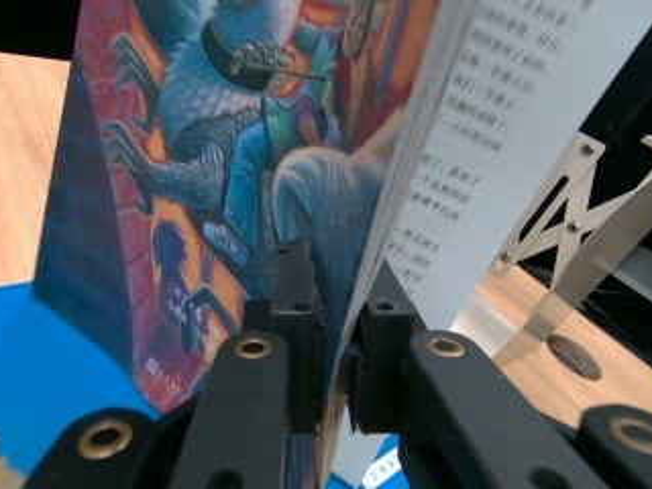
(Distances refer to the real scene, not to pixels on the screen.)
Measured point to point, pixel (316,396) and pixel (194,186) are 8 cm apart.
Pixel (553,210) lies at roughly 37 cm from the camera.
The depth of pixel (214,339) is 14 cm.
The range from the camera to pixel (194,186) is 13 cm.
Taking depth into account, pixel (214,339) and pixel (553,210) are 32 cm apart.
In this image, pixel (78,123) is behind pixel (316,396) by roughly 8 cm.
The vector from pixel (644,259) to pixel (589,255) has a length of 180 cm.
